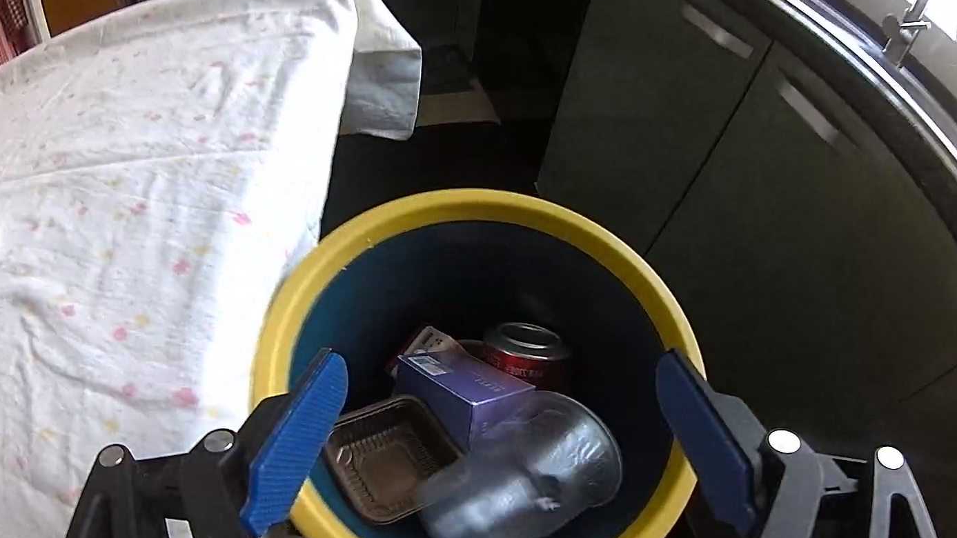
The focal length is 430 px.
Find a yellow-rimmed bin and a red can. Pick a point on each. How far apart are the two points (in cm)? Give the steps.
Yellow-rimmed bin: pixel (477, 205), depth ≈ 25.6 cm
Red can: pixel (525, 350), depth ≈ 27.8 cm
Offset in the image plane ≈ 9.9 cm
Depth offset = 27.8 − 25.6 = 2.2 cm
Total distance = √(offset in the image plane² + depth offset²) = √(9.9² + 2.2²) = 10.1 cm
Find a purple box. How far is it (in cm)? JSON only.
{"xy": [464, 391], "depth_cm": 23.3}
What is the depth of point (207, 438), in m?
0.064
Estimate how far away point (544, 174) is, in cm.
104.8
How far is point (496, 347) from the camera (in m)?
0.281
